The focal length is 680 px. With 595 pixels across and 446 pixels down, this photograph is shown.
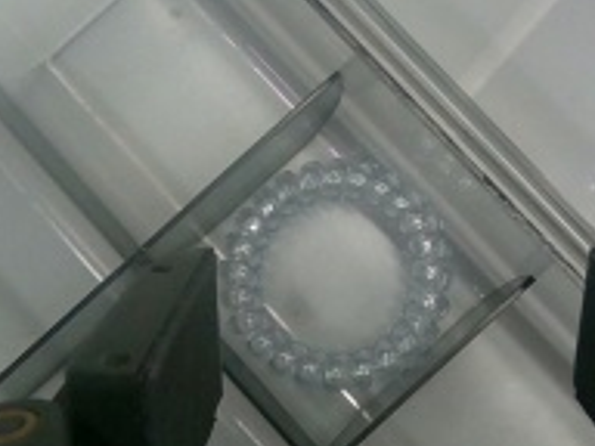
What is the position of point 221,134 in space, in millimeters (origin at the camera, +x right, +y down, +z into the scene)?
(-18, -22, 170)

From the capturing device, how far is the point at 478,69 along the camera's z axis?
16.7 centimetres

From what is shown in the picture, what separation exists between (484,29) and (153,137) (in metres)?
0.09

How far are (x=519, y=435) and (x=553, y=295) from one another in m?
0.03

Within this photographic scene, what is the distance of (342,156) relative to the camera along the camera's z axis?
0.17 metres

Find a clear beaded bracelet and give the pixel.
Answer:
(336, 274)

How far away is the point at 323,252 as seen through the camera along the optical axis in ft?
0.54

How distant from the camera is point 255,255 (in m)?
0.16

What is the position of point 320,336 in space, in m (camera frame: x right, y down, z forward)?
(0.006, 0.027, 0.160)

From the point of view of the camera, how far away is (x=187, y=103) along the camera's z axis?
0.17 metres

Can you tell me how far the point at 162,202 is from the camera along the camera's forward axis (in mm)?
169

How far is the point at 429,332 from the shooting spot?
0.16 metres

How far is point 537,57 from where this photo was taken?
0.17 meters

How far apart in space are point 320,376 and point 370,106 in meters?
0.07

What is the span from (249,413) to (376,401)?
30mm
